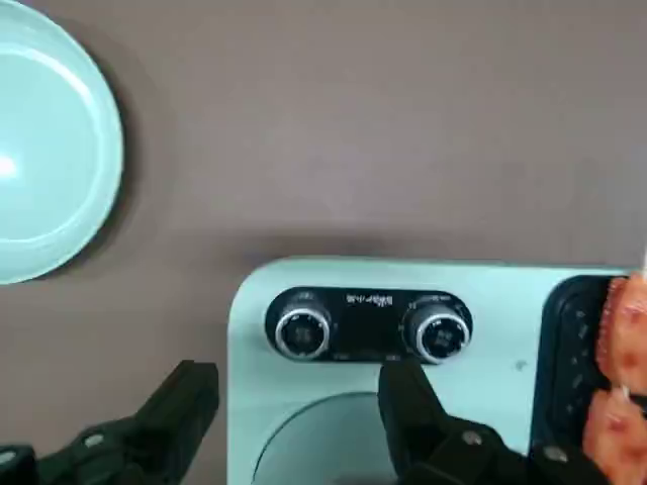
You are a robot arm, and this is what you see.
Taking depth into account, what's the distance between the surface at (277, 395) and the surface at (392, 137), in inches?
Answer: approximately 8.0 inches
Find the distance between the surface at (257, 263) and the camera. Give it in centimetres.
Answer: approximately 30.3 centimetres
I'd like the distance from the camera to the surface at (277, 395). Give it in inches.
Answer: approximately 10.2 inches
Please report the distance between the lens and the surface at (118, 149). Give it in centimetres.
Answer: approximately 27.4 centimetres
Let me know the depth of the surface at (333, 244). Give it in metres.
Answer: approximately 0.303 metres
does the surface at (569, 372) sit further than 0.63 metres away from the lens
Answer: no
